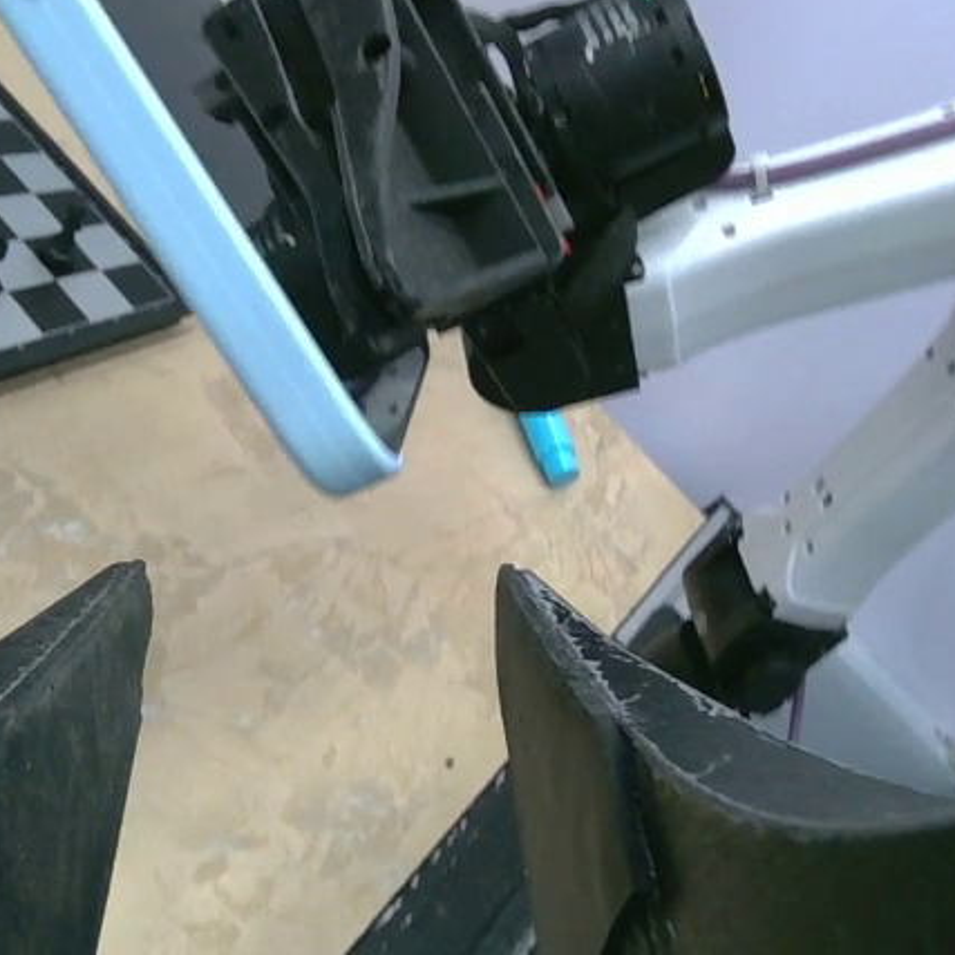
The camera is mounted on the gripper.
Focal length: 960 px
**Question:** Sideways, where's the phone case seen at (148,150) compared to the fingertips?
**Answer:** Left by 2.1 cm

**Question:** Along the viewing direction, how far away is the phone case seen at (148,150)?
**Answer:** 12.4 cm

